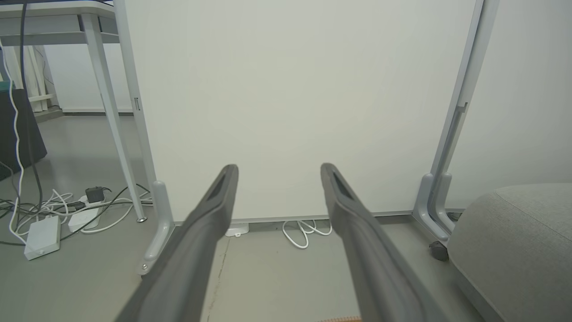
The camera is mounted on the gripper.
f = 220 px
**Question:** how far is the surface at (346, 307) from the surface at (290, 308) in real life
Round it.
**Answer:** 15 centimetres

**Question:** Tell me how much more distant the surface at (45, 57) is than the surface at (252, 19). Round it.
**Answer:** 177 centimetres

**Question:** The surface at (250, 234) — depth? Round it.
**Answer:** 83 centimetres

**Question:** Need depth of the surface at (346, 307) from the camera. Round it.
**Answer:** 58 centimetres

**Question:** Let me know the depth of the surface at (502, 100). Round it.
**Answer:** 71 centimetres

